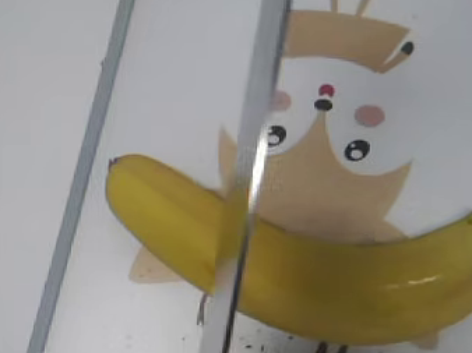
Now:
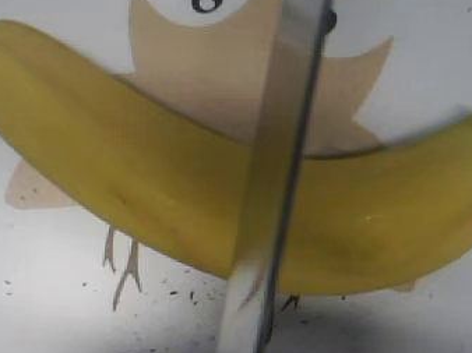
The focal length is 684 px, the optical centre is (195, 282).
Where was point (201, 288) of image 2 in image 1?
[270, 343]
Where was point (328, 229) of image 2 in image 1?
[359, 295]
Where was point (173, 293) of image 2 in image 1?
[248, 347]
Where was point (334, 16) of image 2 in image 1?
[367, 145]
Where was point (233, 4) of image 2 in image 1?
[292, 140]
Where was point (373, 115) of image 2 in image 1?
[399, 216]
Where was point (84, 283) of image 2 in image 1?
[183, 338]
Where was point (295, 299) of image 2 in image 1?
out of view
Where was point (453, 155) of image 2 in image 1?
[451, 243]
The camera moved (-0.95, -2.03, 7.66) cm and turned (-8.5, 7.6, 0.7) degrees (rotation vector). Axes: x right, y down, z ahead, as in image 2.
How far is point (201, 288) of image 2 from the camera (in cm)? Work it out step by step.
Match in image 1: (270, 343)
Lens distortion: small
Without the rotation = (270, 343) rotated by (8.5, -7.6, -0.7) degrees = (179, 241)
Parallax in y = 241 - 288 = -47 px
Pixels from centre = 241 - 282 = -41 px
Depth = (focal length * move down - pixels from centre * move ahead) / parallax = (684 * (-2.03) - (-41) * 7.66) / (-47) = (-1388.52 - (-314.06)) / (-47) = -1074.46 / (-47) = 22.9 cm
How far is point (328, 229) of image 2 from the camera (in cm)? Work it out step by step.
Match in image 1: (359, 295)
Lens distortion: small
Without the rotation = (359, 295) rotated by (8.5, -7.6, -0.7) degrees = (266, 192)
Parallax in x = 266 - 328 = -62 px
Pixels from centre = 266 - 195 = 71 px
Depth = (focal length * move right - pixels from centre * move ahead) / parallax = (684 * (-0.95) - 71 * 7.66) / (-62) = (-649.8 - 543.86) / (-62) = -1193.66 / (-62) = 19.3 cm
